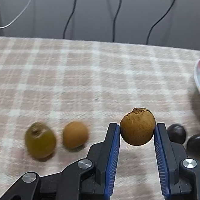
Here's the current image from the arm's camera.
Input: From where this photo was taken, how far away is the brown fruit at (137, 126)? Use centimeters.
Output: About 11.6 centimeters.
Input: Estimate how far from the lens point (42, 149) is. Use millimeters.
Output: About 157 millimeters.
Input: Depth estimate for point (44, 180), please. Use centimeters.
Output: About 8.0 centimeters.
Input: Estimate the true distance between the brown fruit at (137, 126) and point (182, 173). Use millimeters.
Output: About 48 millimeters.
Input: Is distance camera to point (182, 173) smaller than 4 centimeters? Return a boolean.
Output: False
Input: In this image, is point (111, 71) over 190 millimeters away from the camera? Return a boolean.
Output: True
